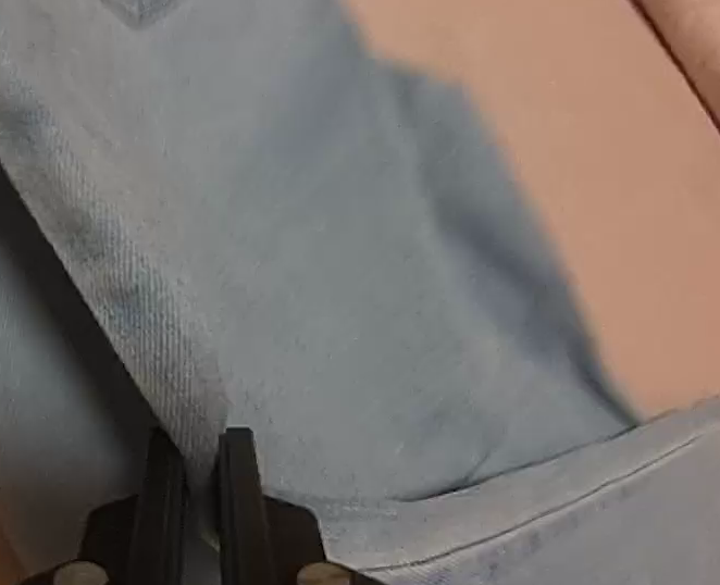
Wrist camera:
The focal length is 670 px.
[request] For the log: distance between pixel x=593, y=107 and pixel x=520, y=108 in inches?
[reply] 3.1 inches
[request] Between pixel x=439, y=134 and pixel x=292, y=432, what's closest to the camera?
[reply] Pixel x=292, y=432
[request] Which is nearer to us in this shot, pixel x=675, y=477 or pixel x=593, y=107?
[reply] Pixel x=675, y=477
